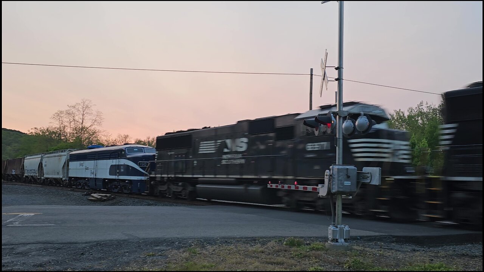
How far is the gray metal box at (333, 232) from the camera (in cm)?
664.1
